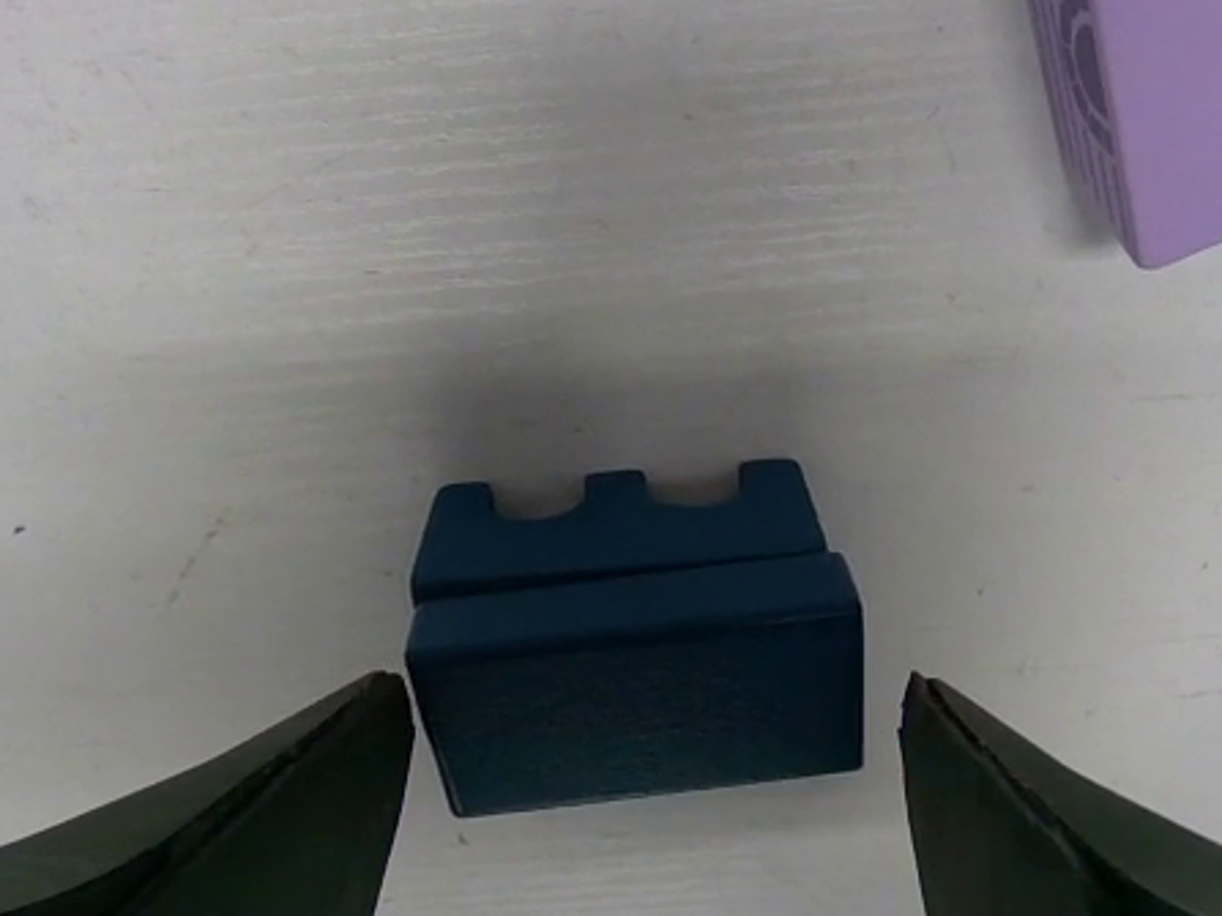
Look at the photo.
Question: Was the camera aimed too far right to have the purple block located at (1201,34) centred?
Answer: no

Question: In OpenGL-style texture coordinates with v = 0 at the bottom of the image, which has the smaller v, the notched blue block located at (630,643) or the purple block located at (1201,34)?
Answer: the notched blue block

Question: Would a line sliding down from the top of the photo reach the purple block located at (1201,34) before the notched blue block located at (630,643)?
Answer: yes

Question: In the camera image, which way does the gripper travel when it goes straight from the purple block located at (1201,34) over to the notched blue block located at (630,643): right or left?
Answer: left

